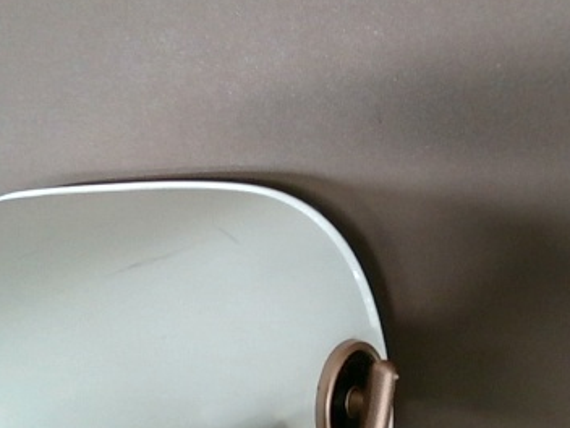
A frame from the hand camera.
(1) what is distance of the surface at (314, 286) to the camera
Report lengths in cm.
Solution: Around 19.5 cm.
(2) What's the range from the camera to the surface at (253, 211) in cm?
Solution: It's about 20.8 cm away.
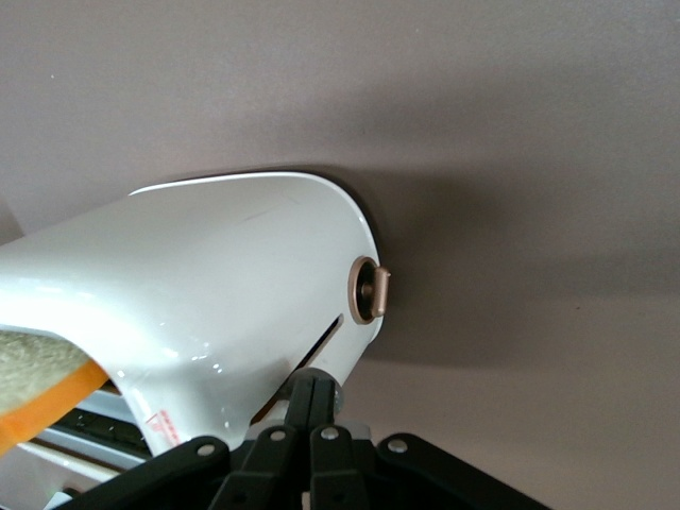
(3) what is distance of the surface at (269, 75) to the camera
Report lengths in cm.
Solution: Around 25.2 cm.
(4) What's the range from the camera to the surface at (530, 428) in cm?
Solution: It's about 28.2 cm away.
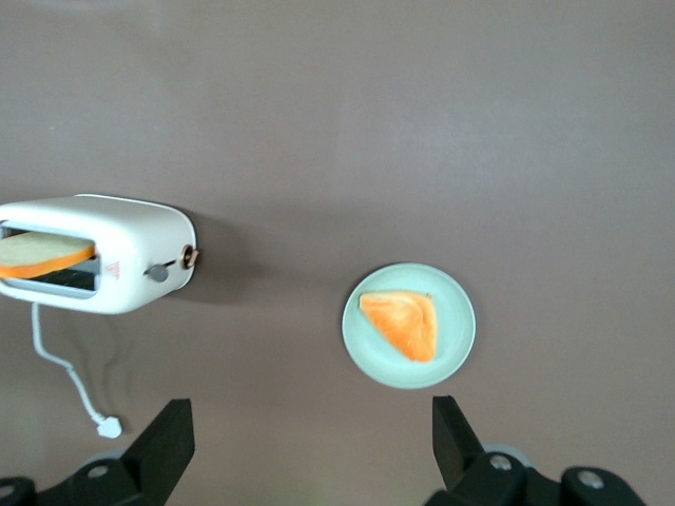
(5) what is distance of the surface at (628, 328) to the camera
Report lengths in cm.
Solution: Around 60.3 cm.
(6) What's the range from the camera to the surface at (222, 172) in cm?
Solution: It's about 62.4 cm away.
